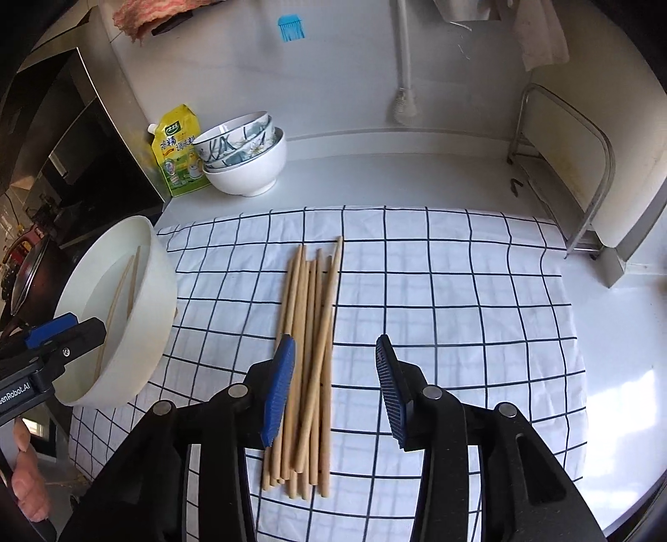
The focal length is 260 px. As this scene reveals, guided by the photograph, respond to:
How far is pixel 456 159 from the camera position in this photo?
351mm

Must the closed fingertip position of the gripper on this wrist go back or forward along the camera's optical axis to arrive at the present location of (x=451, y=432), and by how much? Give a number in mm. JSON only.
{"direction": "back", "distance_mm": 72}

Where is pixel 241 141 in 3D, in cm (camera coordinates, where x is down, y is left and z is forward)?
(-18.0, 11.7, 27.0)

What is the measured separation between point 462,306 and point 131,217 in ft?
1.467

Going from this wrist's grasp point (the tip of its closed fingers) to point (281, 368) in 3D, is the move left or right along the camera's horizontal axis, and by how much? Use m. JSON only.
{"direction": "left", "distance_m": 0.022}

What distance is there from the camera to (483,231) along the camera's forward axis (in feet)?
0.762

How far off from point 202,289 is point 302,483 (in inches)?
9.56

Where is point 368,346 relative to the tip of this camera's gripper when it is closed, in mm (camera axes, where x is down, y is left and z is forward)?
(18, -29, 93)

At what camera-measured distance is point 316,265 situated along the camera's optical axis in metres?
0.273

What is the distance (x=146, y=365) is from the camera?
0.692 ft

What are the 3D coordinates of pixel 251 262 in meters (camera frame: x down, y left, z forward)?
(-0.027, 0.100, 0.293)

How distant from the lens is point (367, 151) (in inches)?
15.14

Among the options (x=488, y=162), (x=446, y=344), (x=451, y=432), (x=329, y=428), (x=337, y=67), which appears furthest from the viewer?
(x=488, y=162)

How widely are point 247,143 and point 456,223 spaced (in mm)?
265

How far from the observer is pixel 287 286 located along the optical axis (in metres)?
0.261

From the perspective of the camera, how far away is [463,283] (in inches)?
9.28

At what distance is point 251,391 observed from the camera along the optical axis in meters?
0.076

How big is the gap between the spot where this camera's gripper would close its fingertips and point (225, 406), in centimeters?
7.1

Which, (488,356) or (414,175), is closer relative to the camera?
(488,356)

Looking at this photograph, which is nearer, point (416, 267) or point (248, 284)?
point (416, 267)

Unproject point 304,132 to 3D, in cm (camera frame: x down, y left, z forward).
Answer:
(-25.4, 5.0, 37.4)

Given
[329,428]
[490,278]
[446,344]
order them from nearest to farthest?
[329,428]
[446,344]
[490,278]

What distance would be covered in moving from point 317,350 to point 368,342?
0.151 feet

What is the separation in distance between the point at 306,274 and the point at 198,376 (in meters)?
0.160

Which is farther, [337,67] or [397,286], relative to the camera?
[337,67]

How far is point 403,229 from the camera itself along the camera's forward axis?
0.859ft

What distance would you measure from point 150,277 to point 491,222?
1.196 ft
